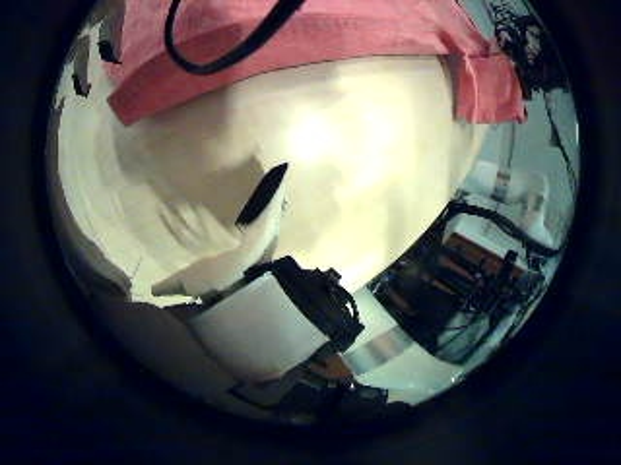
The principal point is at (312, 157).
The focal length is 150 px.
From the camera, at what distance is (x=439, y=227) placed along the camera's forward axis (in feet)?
1.027

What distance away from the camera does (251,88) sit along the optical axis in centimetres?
7.2

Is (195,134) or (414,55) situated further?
(414,55)

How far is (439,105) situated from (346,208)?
171 millimetres

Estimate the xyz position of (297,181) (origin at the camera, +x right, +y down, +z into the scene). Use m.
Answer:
(-0.009, 0.015, 0.092)

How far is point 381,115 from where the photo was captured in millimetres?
107

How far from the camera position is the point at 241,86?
7.0 centimetres

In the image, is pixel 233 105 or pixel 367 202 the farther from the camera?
pixel 367 202

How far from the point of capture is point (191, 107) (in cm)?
6.2

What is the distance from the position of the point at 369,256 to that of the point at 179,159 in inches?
7.70

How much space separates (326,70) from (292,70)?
0.023 meters

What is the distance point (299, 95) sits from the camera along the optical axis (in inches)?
3.24

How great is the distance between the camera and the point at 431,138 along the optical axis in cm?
14.2

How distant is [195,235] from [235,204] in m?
0.040

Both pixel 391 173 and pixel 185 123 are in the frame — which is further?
pixel 391 173

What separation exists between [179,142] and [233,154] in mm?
33

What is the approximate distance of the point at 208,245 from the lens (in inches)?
3.03

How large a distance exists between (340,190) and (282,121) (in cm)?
6.4

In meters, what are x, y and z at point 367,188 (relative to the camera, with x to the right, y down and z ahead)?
(0.045, 0.026, 0.115)

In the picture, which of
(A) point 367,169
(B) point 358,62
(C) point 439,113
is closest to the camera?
(B) point 358,62

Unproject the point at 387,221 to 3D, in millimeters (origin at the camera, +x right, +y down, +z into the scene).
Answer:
(78, 68, 136)

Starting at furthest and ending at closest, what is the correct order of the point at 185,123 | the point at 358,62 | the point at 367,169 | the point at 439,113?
the point at 439,113, the point at 367,169, the point at 358,62, the point at 185,123

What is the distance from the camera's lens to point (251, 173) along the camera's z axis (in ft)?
0.264
